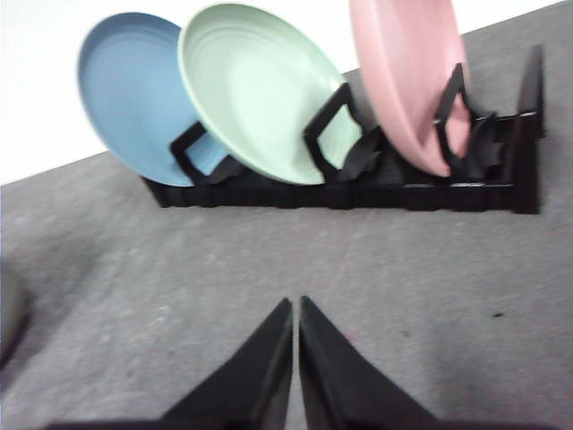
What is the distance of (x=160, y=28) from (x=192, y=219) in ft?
0.75

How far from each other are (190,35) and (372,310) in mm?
274

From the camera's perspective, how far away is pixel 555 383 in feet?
0.64

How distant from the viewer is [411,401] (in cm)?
7.2

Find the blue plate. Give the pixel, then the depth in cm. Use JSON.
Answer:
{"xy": [130, 90], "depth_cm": 45.3}

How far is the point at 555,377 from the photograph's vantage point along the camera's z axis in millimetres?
197

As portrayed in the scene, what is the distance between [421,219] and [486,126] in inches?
4.24

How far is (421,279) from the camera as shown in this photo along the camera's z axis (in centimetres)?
27.4

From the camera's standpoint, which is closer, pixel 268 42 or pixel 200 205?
pixel 268 42

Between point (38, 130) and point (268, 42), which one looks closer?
point (268, 42)

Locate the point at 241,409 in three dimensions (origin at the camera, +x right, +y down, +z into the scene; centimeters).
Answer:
(-0.9, 3.3, 6.9)

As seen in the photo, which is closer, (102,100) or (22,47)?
(102,100)

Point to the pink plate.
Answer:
[404,81]

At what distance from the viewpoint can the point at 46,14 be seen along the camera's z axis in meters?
0.66

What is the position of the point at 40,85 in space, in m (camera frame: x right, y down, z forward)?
(-0.454, -0.230, 0.728)

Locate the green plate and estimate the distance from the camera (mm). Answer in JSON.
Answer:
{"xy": [260, 90], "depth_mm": 407}

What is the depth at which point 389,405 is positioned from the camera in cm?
7.1

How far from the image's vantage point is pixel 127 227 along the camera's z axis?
489mm

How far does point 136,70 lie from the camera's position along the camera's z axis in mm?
462

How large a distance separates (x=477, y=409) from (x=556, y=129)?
0.903ft
